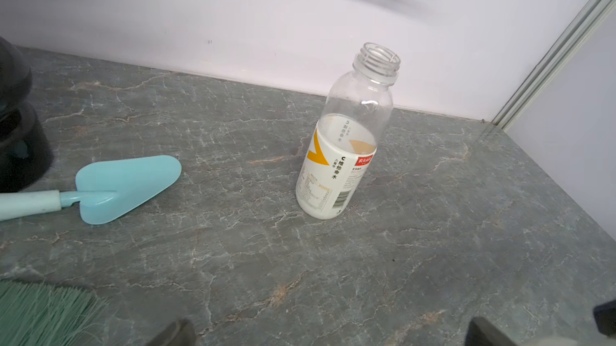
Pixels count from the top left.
How far back from the lens is the green hand brush? Measure in cm.

18.1 centimeters

How wide is the white-labelled bottle from the gripper's point of view? Measure in cm.

6.0 centimeters

Estimate the distance between the camera and the white-labelled bottle. Measure in cm.

25.0 centimeters

How long is the white-labelled bottle, measured along its longest visible side? Measure in cm.

18.0 centimeters

